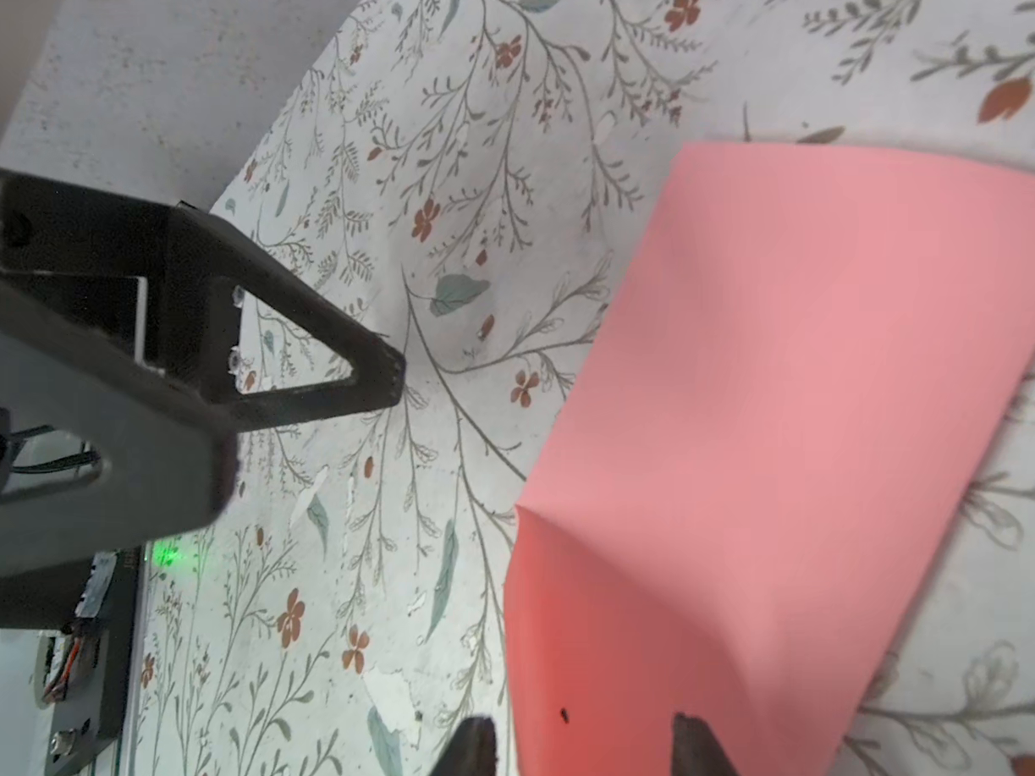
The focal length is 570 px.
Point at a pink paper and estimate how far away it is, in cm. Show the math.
Location: (845, 286)
Opposite edges: (551, 434), (906, 610)
Apparent size = sqrt((906 - 551)^2 + (610 - 434)^2) = 396 px
Actual size: about 9.7 cm
Depth = focal length * actual size / apparent size = 570 * 9.7 / 396 = 14.0 cm
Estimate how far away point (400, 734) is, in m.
0.172
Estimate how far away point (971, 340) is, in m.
0.112
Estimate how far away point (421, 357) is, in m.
0.220
